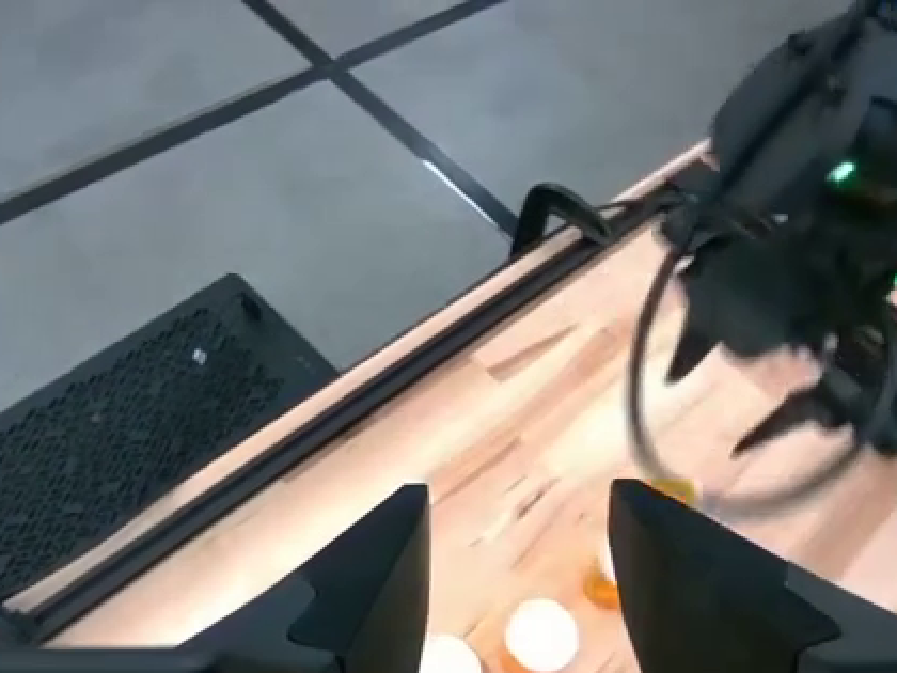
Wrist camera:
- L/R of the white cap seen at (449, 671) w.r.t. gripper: Left.
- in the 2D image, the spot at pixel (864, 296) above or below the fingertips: Above.
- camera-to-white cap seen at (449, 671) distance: 43.2 cm.
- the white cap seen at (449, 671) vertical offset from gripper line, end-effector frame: 25.7 cm down.
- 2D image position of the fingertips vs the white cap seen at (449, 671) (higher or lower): Higher.
